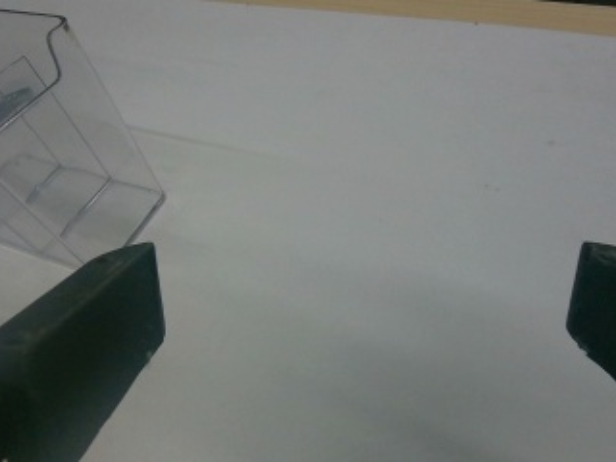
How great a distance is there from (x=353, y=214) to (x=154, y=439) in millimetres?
132

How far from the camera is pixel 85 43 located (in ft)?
1.238

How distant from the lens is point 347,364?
0.556 ft

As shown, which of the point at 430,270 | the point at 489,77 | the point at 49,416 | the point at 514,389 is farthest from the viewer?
the point at 489,77

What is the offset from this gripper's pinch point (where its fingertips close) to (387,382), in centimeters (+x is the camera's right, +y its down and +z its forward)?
(1.8, 5.3, 5.1)

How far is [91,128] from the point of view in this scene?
7.30 inches

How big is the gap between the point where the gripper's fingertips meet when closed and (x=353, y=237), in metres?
0.095

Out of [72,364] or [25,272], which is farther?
[25,272]

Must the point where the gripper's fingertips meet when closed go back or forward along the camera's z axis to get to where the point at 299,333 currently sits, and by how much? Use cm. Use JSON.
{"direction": "forward", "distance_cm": 6.8}

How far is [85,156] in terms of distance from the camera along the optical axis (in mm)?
188

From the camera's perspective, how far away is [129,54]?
1.157 feet

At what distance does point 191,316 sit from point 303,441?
0.075 metres

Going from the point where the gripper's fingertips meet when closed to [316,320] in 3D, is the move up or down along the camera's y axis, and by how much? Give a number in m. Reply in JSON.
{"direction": "down", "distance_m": 0.033}

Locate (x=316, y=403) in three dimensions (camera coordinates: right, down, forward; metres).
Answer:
(0.003, 0.067, 0.162)

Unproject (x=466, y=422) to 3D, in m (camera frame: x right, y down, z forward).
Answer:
(0.058, 0.070, 0.150)

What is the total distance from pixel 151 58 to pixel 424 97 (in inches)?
8.78

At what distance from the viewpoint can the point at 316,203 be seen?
223 millimetres

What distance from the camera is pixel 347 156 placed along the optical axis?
0.242 metres

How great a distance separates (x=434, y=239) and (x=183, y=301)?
0.122 m

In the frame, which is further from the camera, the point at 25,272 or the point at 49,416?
the point at 25,272

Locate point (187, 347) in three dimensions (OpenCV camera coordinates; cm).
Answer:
(-5.2, 5.1, 18.4)

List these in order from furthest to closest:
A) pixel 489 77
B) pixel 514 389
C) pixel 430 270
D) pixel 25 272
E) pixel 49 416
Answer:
pixel 489 77 → pixel 25 272 → pixel 430 270 → pixel 514 389 → pixel 49 416

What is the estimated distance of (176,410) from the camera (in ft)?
0.551

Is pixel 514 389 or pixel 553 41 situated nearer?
pixel 514 389

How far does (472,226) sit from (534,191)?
40 millimetres

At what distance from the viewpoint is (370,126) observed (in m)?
0.255

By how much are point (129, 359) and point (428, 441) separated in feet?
0.381
